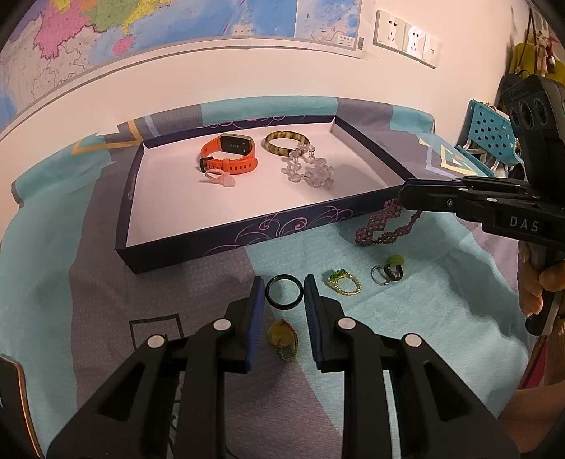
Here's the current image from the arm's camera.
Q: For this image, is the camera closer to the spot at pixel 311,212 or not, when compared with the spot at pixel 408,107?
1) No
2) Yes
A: 2
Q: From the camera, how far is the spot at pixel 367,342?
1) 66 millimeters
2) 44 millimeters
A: 1
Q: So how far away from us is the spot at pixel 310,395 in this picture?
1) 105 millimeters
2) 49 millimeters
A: 1
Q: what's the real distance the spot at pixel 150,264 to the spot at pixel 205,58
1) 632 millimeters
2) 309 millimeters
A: 2
